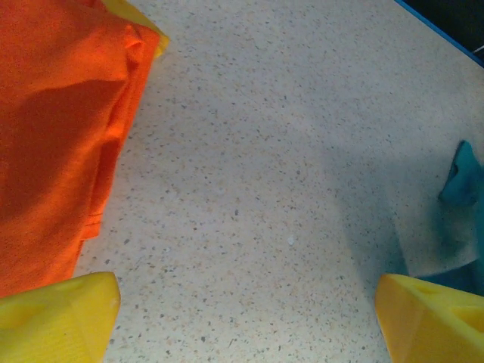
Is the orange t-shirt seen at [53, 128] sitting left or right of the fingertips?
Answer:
Left.
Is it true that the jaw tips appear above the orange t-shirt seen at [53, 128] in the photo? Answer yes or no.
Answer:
No.
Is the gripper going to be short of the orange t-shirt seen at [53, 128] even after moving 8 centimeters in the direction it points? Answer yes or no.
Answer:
Yes.
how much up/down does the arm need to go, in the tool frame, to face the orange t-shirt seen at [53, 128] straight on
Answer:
Up: 2.1 centimeters.
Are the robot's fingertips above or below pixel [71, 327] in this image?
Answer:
Above.
